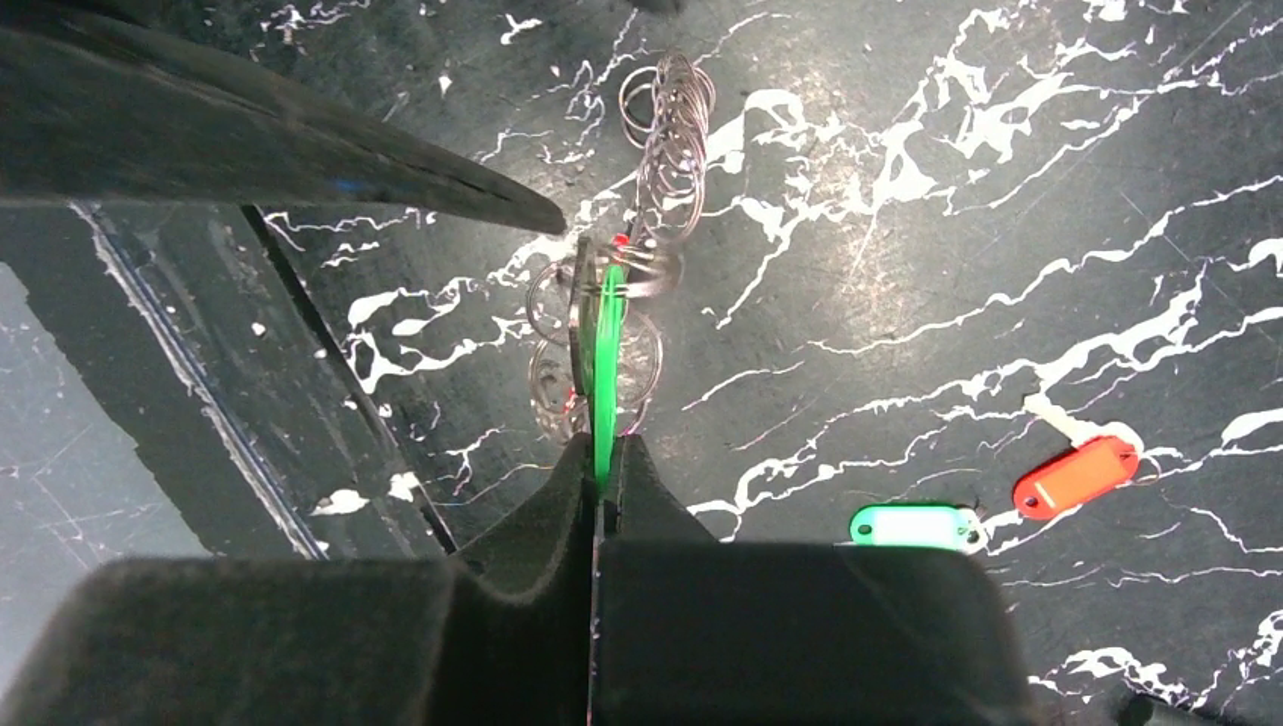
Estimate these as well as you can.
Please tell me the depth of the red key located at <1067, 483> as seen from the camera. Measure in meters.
0.268 meters

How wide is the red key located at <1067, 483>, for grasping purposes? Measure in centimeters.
2.1 centimeters

